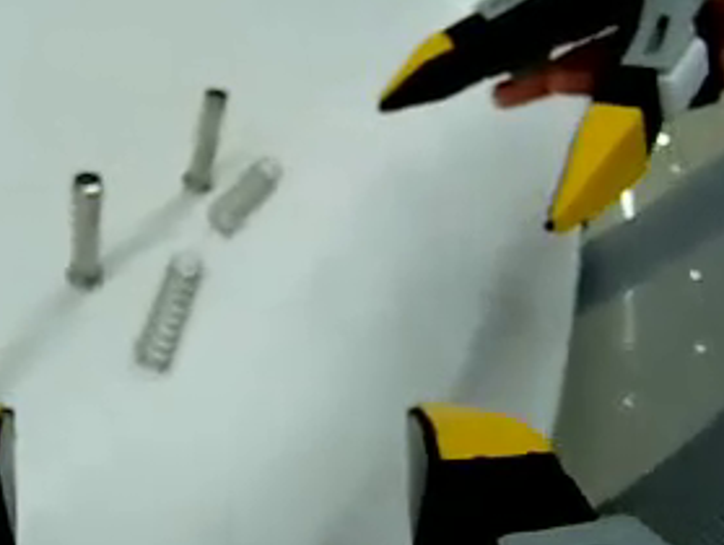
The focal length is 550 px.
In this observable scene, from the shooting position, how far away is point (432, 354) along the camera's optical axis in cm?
26.2

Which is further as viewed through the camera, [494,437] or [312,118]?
[312,118]

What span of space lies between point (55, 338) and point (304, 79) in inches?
10.34

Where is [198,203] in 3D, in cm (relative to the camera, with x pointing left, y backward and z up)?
(8.2, -26.7, 3.4)

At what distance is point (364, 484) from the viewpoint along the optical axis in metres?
0.209

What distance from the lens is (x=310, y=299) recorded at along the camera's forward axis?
0.840ft

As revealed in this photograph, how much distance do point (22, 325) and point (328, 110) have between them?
9.64 inches

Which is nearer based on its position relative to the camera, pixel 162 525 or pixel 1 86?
pixel 162 525

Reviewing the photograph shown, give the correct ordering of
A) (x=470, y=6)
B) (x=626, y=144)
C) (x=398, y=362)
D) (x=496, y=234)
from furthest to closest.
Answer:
(x=470, y=6) → (x=496, y=234) → (x=398, y=362) → (x=626, y=144)

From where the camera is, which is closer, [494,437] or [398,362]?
[494,437]

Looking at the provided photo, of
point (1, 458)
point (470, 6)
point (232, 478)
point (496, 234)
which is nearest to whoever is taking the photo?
point (1, 458)

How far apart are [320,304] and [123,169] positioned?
0.123m

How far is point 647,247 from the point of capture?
0.332 m

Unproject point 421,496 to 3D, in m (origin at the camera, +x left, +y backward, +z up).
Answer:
(-0.013, -0.095, -0.041)

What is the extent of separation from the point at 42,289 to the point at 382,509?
16.6cm

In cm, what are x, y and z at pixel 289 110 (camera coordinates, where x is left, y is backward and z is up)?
(4.6, -34.5, 10.5)

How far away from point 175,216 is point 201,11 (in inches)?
9.22

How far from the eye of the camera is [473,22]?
0.241 m

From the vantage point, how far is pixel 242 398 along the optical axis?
0.696ft

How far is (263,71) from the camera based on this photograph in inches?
14.42

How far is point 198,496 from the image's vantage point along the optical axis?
181mm

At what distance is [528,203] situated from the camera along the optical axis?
37.4 centimetres

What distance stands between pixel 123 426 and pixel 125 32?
11.47 inches
